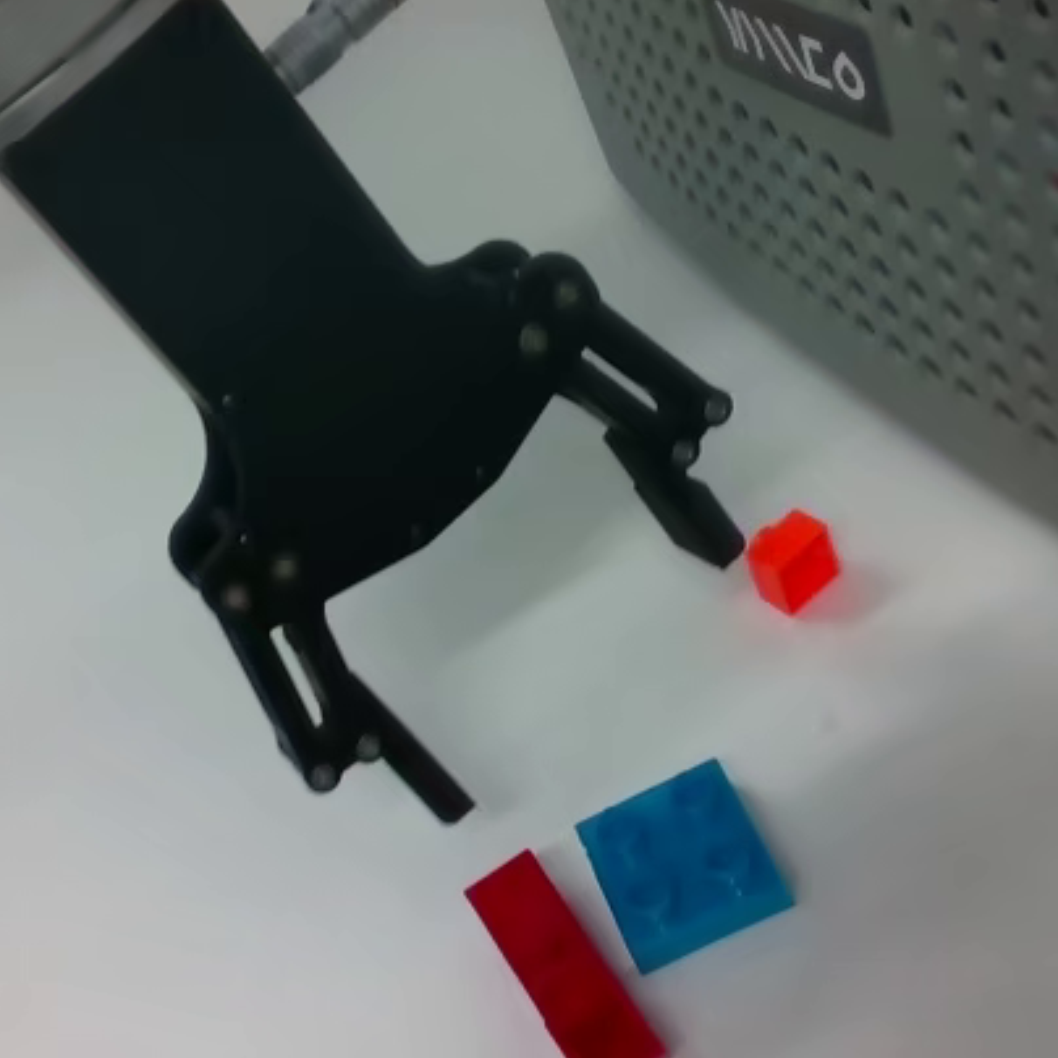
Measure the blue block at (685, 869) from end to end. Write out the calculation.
Physical size ≈ 3.1 cm
Edges: (649, 791), (717, 939)
Apparent size = √((717 − 649)² + (939 − 791)²) = 163 px
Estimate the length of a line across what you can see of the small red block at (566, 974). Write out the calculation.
Physical size ≈ 1.4 cm
Edges: (533, 997), (598, 953)
Apparent size = √((598 − 533)² + (997 − 953)²) = 78 px
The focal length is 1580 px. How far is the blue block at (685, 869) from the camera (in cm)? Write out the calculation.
Distance from the camera = focal length × physical size / apparent size = 1580 × 3.1 / 163 = 30.0 cm
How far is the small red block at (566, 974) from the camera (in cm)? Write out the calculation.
Distance from the camera = focal length × physical size / apparent size = 1580 × 1.4 / 78 = 28.4 cm
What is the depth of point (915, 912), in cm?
28.7
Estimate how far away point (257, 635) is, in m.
0.280
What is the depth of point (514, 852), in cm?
32.8
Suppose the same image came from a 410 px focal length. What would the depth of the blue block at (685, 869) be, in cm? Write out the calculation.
Distance from the camera = focal length × physical size / apparent size = 410 × 3.1 / 163 = 7.8 cm
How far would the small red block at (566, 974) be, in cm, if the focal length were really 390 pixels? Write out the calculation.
Distance from the camera = focal length × physical size / apparent size = 390 × 1.4 / 78 = 7.0 cm
